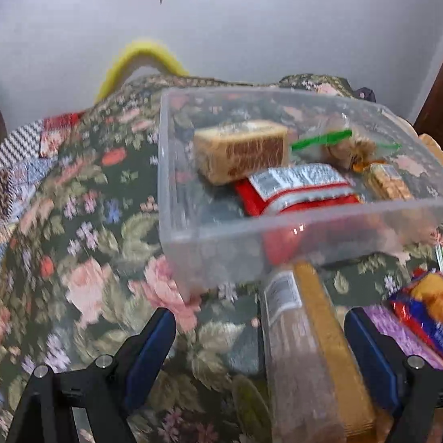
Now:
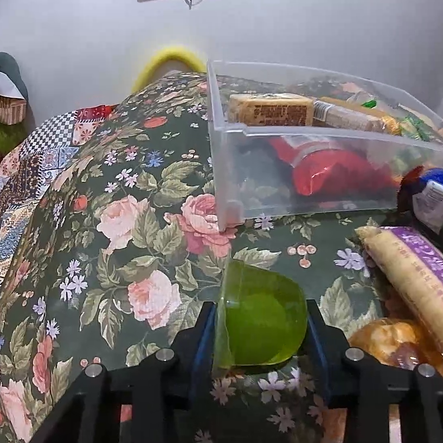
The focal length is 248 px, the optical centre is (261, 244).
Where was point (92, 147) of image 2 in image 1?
[54, 179]
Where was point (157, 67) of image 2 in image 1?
[126, 63]
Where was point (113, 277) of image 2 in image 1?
[91, 352]
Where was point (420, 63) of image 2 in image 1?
[399, 54]
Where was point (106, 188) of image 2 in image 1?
[69, 249]
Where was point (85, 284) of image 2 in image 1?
[67, 359]
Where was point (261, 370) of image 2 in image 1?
[232, 434]
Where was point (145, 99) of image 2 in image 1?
[107, 116]
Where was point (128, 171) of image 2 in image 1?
[89, 227]
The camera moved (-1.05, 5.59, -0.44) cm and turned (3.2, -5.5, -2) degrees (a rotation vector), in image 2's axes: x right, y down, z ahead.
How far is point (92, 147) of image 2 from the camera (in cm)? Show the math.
In image 1: (54, 179)
Lens distortion: too large to triangulate
Estimated depth ≈ 27.0 cm
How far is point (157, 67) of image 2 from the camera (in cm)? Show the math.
In image 1: (126, 63)
Lens distortion: too large to triangulate
Estimated depth ≈ 95.2 cm
